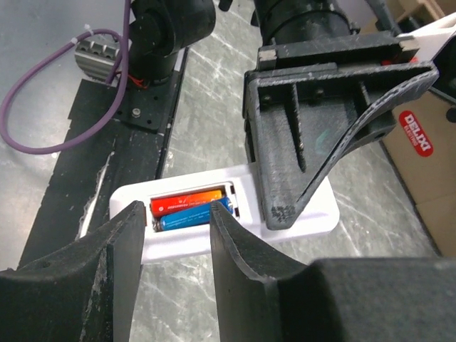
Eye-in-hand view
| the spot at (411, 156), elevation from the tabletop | 0.043 m |
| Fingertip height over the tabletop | 0.221 m |
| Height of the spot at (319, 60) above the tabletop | 0.252 m |
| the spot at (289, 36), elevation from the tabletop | 0.237 m |
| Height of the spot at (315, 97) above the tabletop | 0.242 m |
